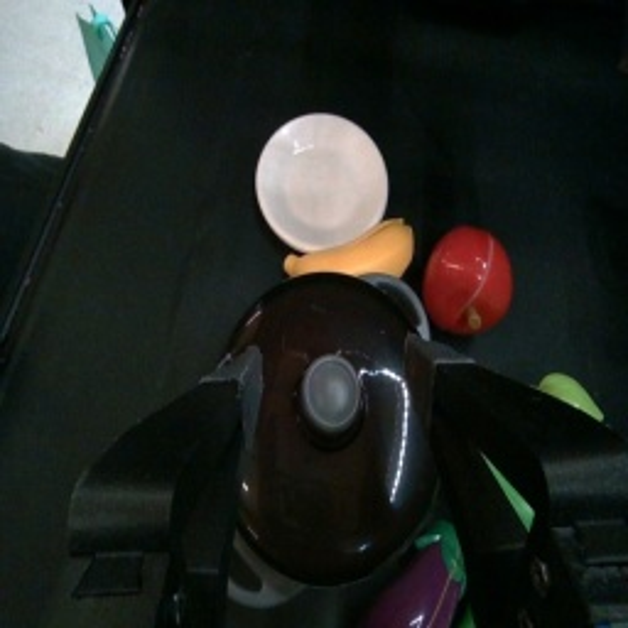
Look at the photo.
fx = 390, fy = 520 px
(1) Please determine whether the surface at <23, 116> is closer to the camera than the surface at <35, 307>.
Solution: nope
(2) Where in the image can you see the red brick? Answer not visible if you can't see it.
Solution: not visible
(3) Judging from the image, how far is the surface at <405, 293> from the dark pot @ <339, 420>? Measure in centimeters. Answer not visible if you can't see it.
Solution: 8.7
